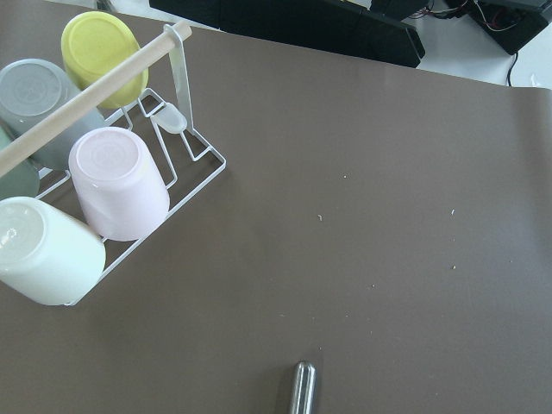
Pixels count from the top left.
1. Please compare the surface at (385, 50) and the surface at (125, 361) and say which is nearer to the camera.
surface at (125, 361)
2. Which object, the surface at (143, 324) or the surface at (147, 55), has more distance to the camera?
surface at (143, 324)
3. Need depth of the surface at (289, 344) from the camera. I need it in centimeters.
43.9
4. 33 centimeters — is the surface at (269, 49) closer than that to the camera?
no
